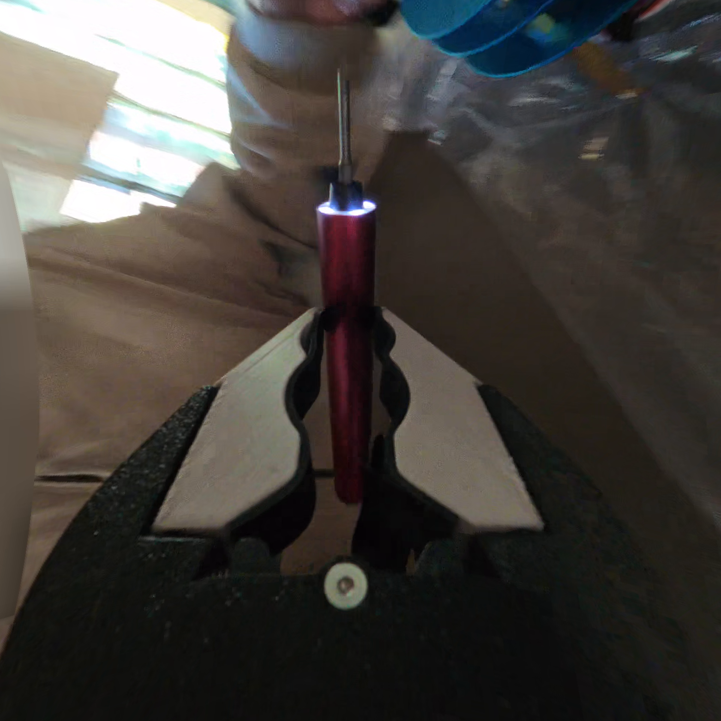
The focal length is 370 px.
Is the red powered screwdriver @ (x=345, y=337) nearer to the camera than the surface at (x=277, y=321), or the other way round?
A. the red powered screwdriver @ (x=345, y=337) B. the surface at (x=277, y=321)
A. the red powered screwdriver @ (x=345, y=337)
Is the surface at (x=460, y=252) nearer to the camera than the surface at (x=401, y=443), or the other way round?
A. the surface at (x=460, y=252) B. the surface at (x=401, y=443)
B. the surface at (x=401, y=443)
Is the surface at (x=451, y=37) nearer to the camera than the surface at (x=662, y=683), or the other way round?
A. the surface at (x=662, y=683) B. the surface at (x=451, y=37)
A. the surface at (x=662, y=683)
